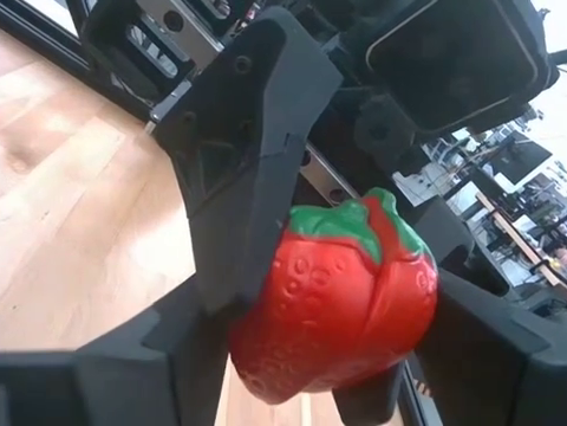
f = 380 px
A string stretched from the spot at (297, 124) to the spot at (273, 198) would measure 1 in.
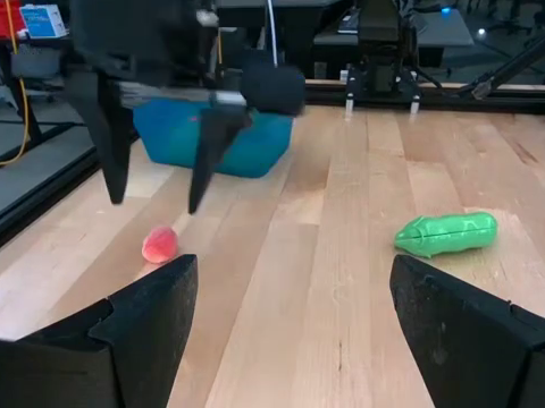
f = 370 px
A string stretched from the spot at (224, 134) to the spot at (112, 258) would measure 6 in.
